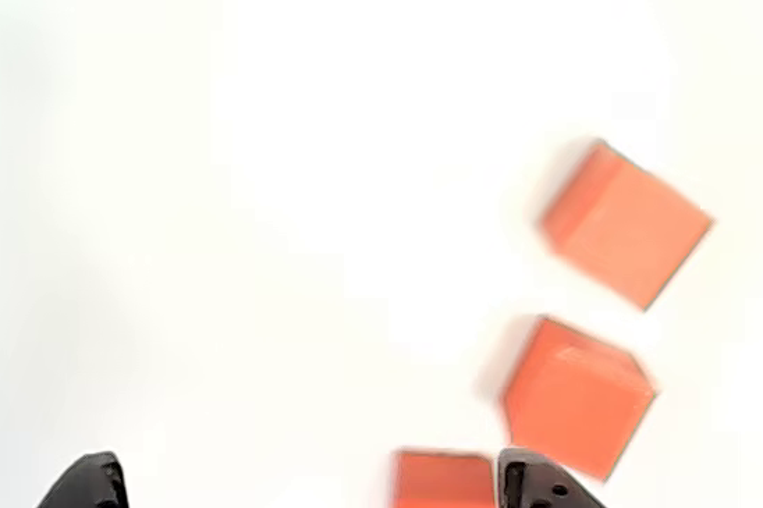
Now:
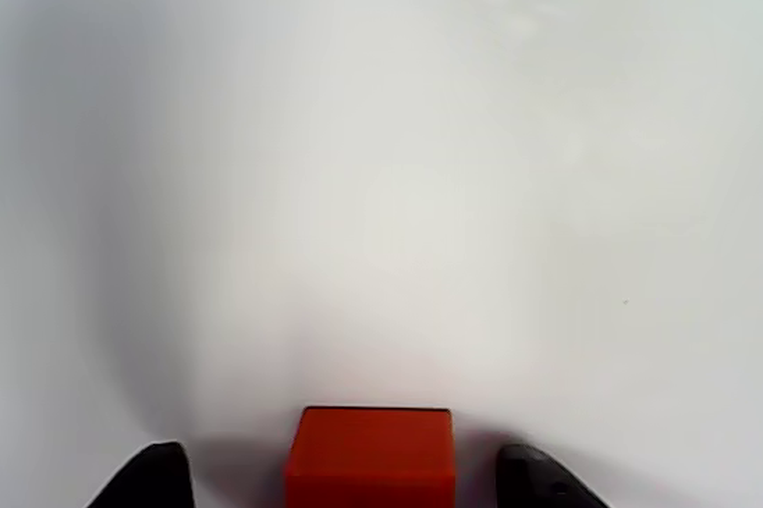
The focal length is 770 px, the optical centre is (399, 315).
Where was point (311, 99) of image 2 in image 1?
[537, 164]
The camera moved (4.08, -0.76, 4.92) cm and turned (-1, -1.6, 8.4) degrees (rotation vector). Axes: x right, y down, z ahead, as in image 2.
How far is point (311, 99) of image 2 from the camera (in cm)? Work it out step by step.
Match in image 1: (537, 164)
Lens distortion: too large to triangulate
Depth by eye ≈ 10.6 cm
